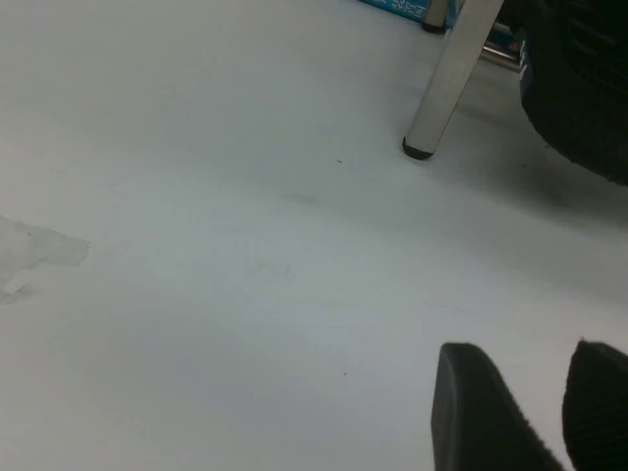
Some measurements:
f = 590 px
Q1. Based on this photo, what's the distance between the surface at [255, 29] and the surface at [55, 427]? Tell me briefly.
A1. It's about 34.7 cm.

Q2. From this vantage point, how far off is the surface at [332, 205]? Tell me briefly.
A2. 33.1 cm or so.

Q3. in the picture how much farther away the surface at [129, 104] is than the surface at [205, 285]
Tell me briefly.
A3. Depth difference is 8.4 cm.

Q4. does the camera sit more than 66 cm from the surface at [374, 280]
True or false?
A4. false

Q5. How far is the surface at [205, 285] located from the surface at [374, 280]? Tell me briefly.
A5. About 8.5 cm, straight-line.

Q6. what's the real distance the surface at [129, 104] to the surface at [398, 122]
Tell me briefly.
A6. 18.2 cm

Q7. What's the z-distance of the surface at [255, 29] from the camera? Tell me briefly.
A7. About 46.1 cm.

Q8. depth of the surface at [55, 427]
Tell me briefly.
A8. Approximately 20.1 cm.

